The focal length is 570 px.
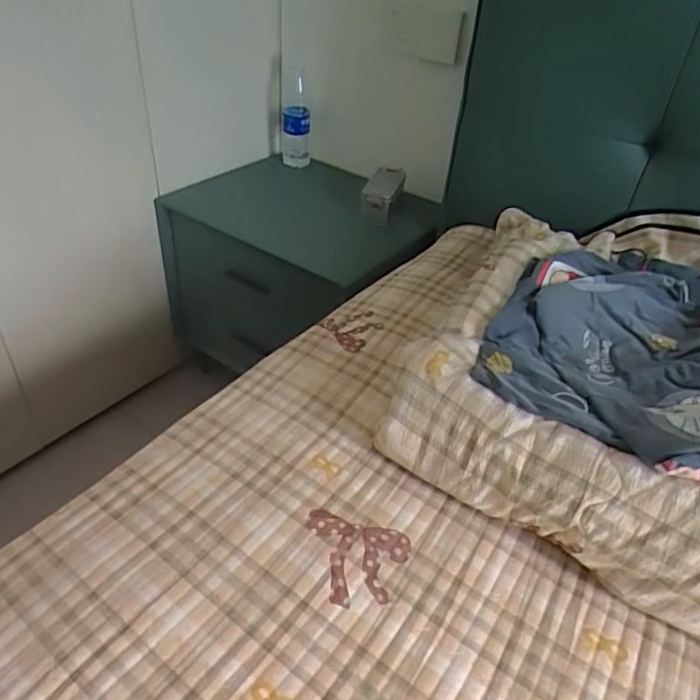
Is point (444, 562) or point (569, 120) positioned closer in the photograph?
point (444, 562)

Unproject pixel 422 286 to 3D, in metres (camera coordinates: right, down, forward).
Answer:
(0.110, -0.096, 0.857)

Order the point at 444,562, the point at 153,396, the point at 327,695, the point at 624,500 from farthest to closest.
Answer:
the point at 153,396 → the point at 444,562 → the point at 624,500 → the point at 327,695

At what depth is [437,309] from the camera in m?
0.800

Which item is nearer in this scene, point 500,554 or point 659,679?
point 659,679

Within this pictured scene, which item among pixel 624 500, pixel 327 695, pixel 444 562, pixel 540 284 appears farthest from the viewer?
pixel 540 284

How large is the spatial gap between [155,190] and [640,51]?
0.967 metres

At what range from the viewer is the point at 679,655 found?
0.466 m

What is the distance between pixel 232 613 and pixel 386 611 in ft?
0.415

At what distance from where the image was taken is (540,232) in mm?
747

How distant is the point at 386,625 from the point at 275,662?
0.304ft

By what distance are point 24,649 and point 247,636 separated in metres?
0.167

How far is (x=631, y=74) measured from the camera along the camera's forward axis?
3.640 ft

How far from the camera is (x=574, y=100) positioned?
116.9 cm

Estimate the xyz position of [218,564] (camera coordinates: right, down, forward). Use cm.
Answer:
(-11.4, 18.6, 49.2)

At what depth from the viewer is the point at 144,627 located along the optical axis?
44.7cm

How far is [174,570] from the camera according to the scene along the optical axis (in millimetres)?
487

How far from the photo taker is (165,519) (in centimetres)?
52.6

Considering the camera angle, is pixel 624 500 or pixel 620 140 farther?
pixel 620 140

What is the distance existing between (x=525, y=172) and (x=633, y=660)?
3.693 ft

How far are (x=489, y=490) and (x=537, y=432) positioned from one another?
70mm

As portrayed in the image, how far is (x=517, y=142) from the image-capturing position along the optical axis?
1250mm

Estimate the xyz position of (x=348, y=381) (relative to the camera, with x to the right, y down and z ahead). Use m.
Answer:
(-0.002, 0.039, 0.698)
